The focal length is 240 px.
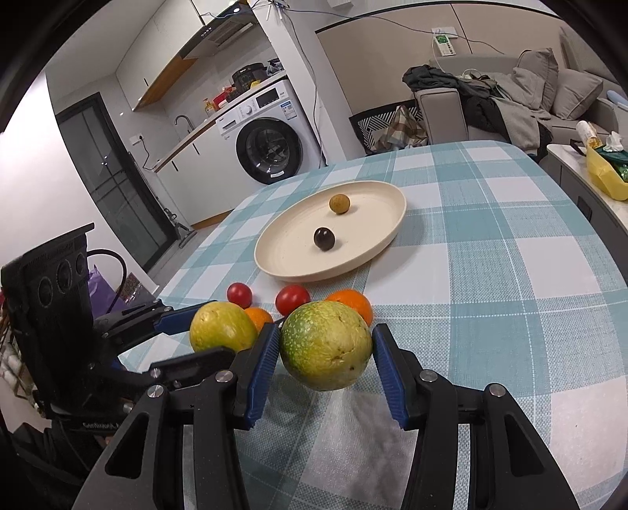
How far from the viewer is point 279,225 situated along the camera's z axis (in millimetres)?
349

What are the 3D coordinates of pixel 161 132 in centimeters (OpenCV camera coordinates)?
(-182.8, -156.1, 188.4)

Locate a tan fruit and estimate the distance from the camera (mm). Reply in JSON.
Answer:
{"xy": [340, 204], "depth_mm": 318}

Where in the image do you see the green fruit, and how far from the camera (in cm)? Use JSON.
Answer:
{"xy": [327, 345], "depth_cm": 10.0}

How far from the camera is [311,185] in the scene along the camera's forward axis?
0.492 meters

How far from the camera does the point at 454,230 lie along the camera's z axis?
8.86 inches

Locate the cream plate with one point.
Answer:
(387, 232)

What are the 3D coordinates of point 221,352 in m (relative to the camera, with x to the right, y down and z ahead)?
(-0.060, 0.047, 0.125)

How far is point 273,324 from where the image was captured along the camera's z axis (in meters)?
0.115

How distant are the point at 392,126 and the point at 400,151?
1.285m

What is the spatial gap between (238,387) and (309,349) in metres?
0.038

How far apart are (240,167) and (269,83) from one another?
714 millimetres

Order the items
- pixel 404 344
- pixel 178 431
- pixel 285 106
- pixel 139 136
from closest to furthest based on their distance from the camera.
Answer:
pixel 178 431 → pixel 404 344 → pixel 285 106 → pixel 139 136

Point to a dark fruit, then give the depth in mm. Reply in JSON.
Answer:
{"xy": [324, 238], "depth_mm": 268}

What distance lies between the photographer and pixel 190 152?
164.7 cm

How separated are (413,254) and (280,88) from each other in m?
1.387

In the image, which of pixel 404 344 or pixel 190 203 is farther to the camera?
pixel 190 203

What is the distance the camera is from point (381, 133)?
157.0cm

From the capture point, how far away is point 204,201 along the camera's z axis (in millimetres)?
2030

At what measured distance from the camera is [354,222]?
302 millimetres
